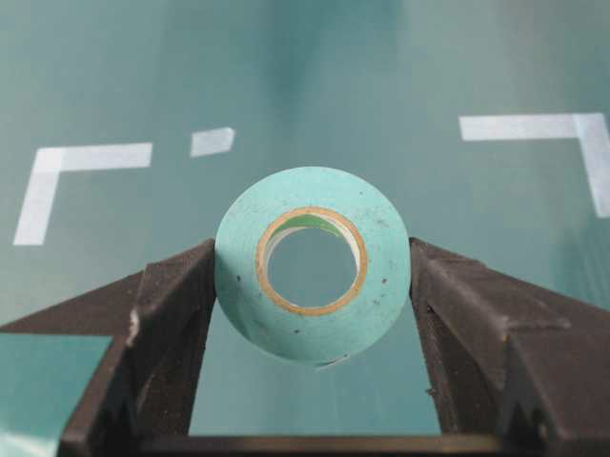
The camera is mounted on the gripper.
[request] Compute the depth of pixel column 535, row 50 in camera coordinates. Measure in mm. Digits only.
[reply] 403
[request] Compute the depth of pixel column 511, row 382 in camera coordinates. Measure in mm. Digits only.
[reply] 93
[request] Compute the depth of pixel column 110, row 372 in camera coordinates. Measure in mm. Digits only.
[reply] 86
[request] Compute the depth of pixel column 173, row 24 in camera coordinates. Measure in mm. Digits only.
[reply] 436
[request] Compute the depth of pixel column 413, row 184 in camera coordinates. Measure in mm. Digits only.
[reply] 364
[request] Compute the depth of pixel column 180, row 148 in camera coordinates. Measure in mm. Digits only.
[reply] 387
